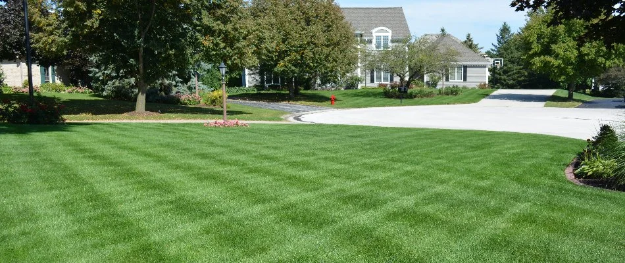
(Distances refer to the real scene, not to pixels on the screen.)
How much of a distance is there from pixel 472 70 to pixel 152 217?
60.0 m

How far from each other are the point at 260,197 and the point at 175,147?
5494mm

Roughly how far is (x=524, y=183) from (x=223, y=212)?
5.32 metres

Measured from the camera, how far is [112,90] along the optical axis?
3503 centimetres

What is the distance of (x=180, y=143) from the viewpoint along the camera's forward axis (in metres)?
13.4

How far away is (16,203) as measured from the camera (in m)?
7.15

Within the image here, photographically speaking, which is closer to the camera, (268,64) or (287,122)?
(287,122)

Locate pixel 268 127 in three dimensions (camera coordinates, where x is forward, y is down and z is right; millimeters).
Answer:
(19672, -136, -1673)

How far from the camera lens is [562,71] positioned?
129 ft

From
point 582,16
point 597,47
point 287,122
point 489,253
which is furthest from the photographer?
point 597,47

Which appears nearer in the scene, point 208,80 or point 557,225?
point 557,225

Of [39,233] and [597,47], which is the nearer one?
[39,233]

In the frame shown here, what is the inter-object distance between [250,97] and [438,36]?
2889 centimetres

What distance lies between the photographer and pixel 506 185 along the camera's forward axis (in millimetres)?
8844

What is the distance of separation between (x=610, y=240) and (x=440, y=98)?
41142mm

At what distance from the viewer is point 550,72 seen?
134 ft

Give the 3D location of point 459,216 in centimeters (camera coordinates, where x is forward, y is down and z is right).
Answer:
(683, 111, 192)

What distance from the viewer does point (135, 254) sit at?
17.8 ft

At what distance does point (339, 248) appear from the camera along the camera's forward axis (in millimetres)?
5637

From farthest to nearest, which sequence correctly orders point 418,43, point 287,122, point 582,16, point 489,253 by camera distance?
point 418,43, point 287,122, point 582,16, point 489,253

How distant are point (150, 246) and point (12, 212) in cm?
241

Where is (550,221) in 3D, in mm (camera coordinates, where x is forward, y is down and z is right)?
(6672, 1156, 3039)

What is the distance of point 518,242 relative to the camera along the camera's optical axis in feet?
19.2
